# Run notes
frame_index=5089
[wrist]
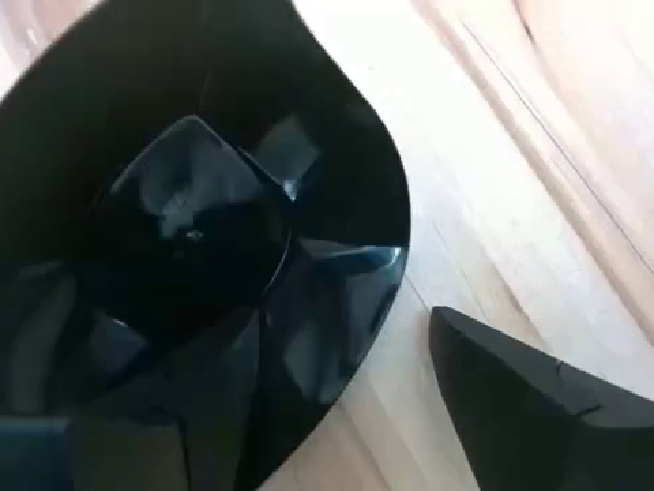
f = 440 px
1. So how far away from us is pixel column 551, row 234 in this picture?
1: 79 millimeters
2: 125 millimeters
2
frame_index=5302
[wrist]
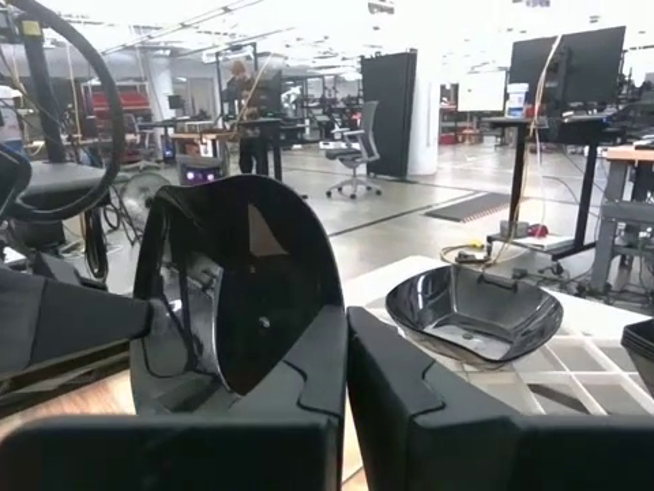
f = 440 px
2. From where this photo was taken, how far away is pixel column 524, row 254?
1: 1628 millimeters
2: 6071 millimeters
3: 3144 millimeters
3
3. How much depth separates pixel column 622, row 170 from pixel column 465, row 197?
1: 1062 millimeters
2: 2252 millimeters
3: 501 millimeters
2
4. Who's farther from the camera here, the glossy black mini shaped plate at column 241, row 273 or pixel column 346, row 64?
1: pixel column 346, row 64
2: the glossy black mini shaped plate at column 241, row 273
1
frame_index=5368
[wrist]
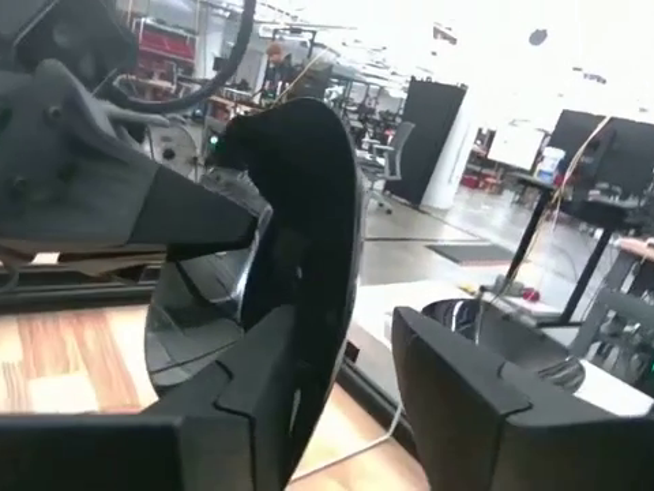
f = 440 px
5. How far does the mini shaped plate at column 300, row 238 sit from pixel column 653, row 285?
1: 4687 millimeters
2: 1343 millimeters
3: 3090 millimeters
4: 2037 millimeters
3
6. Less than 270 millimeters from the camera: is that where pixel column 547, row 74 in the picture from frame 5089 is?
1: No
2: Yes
2
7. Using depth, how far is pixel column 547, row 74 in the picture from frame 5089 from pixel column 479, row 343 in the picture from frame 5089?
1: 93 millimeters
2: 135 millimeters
1
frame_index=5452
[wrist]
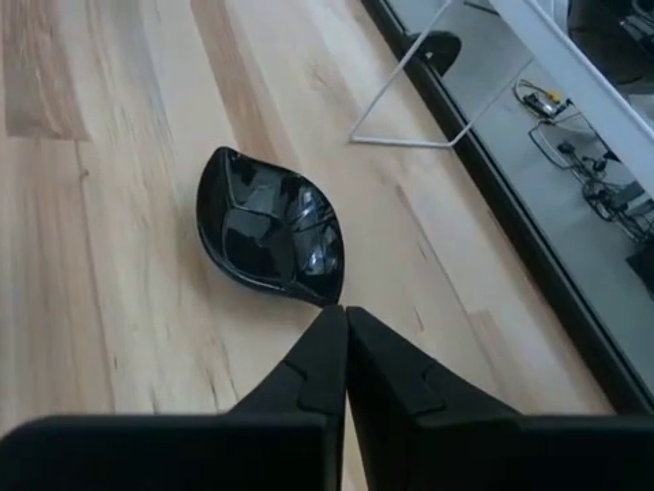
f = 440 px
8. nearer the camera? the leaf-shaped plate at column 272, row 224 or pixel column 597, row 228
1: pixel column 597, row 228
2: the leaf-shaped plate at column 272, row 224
2
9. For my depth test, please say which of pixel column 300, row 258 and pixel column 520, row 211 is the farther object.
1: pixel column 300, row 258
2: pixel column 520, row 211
2
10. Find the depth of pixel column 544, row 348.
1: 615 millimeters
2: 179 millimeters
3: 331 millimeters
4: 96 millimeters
3
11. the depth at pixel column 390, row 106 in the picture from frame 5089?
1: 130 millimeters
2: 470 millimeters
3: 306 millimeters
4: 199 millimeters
1
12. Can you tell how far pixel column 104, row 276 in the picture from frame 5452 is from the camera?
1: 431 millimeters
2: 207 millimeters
2
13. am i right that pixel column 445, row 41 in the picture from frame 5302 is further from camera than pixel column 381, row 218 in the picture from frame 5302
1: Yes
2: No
1
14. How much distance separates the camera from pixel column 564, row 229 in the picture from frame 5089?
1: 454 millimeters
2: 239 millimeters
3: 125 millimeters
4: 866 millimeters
3
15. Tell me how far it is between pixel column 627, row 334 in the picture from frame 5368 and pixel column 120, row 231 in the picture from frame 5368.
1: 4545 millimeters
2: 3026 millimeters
2
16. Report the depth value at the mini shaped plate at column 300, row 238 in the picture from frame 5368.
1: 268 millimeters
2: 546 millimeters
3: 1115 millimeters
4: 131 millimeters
4
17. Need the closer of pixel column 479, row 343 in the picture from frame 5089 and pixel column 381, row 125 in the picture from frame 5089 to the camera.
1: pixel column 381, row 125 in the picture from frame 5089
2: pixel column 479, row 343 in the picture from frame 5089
2
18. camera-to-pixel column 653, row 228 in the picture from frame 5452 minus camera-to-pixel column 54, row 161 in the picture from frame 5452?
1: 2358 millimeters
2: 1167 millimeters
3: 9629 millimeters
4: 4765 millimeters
1
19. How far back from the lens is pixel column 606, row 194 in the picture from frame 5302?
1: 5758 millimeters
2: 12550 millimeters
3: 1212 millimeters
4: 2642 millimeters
4
